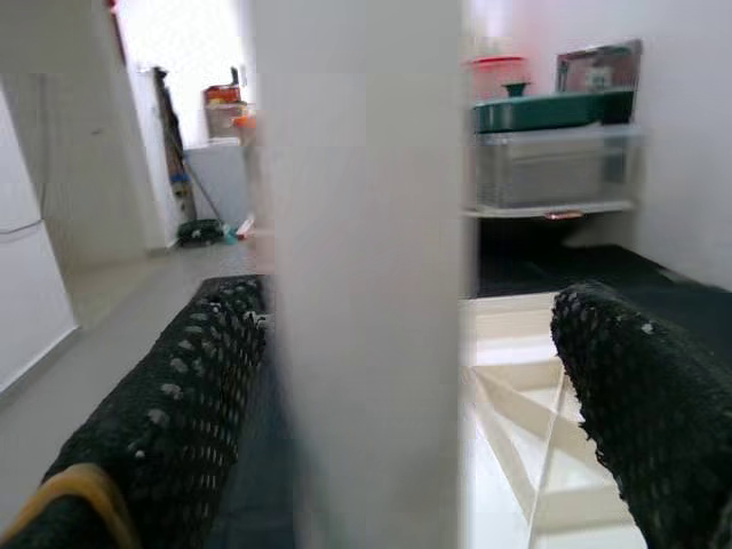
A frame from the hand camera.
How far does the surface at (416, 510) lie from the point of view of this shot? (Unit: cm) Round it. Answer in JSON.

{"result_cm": 8}

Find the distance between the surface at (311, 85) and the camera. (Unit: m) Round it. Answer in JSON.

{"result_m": 0.07}

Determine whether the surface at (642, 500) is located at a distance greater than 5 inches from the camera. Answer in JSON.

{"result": false}

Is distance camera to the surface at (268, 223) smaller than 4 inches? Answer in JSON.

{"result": true}

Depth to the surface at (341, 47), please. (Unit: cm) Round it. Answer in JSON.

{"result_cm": 6}

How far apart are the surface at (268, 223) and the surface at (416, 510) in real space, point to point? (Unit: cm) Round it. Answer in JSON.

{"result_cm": 5}

